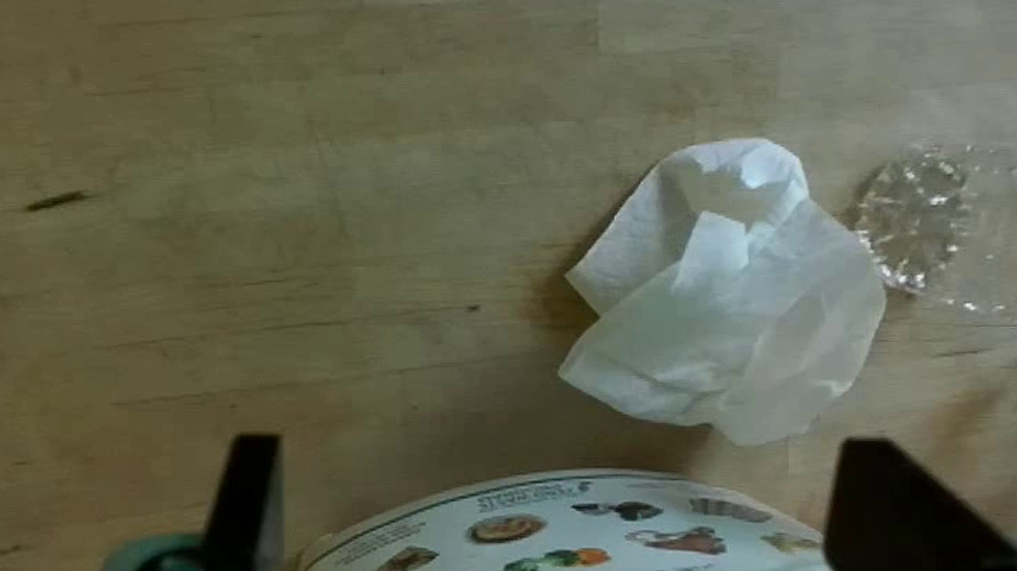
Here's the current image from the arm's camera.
Is the tissue seen at (x=727, y=281)'s width under 0.05m? Nope
